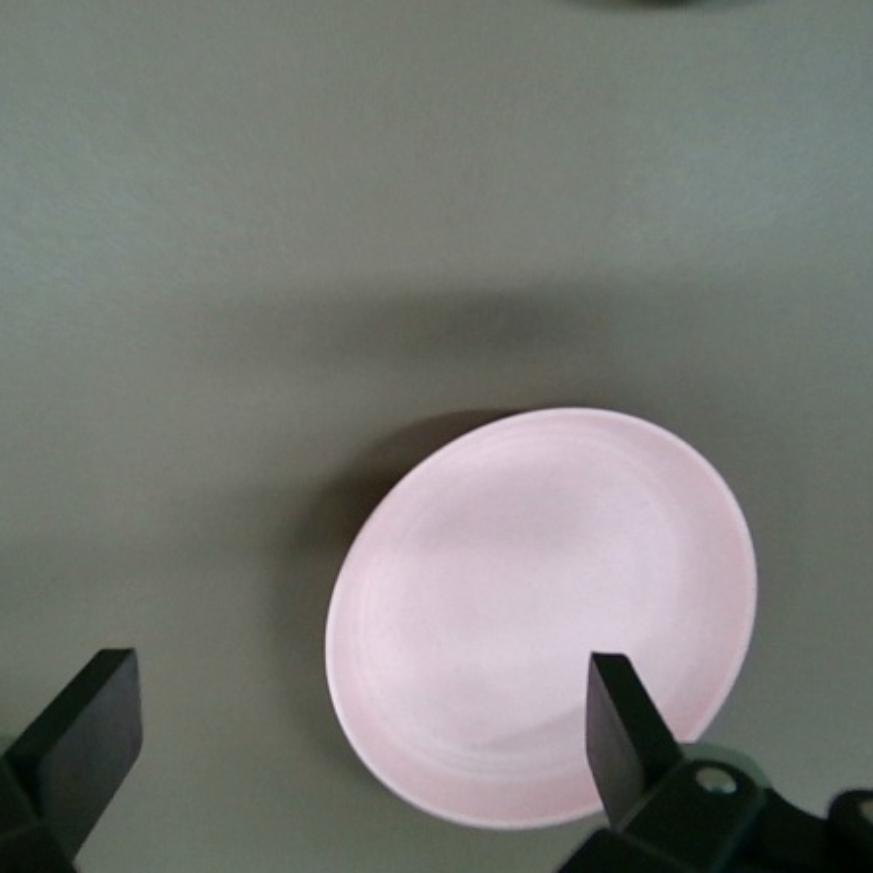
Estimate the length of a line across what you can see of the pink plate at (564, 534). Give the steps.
True size ≈ 19.9 cm
Edges: (355, 749), (721, 480)
Size in the image = sqrt((721 - 355)^2 + (749 - 480)^2) = 454 px
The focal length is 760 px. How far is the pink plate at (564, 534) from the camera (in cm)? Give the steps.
Depth = focal length * true size / size in the image = 760 * 19.9 / 454 = 33.3 cm
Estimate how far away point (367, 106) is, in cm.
30.2
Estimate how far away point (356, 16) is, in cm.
29.5
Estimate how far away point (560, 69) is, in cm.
31.4
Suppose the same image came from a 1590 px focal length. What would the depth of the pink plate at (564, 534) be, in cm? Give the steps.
Depth = focal length * true size / size in the image = 1590 * 19.9 / 454 = 69.7 cm
